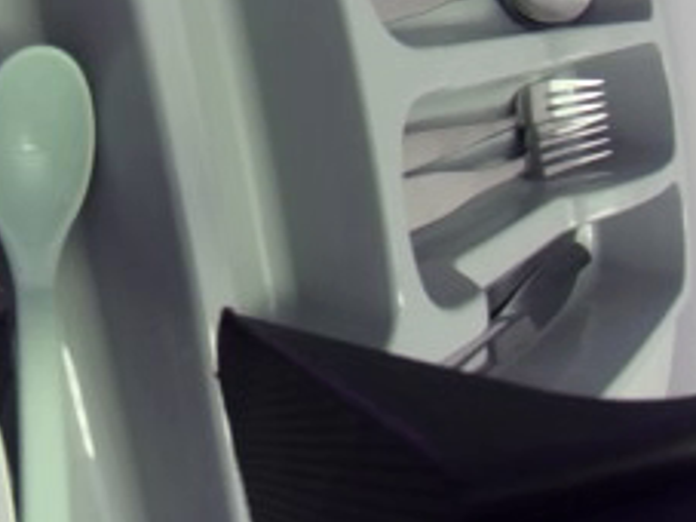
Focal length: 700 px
est. distance the surface at column 620, row 185 to the surface at column 164, row 293: 222 millimeters.
spatial distance the surface at column 676, row 62 to the surface at column 547, row 124: 314 millimeters.
depth at the surface at column 164, row 293: 131 millimeters.
depth diff the surface at column 547, row 124 - the surface at column 228, row 271: 169 millimeters.
the surface at column 231, row 419 observed depth: 124 millimeters.
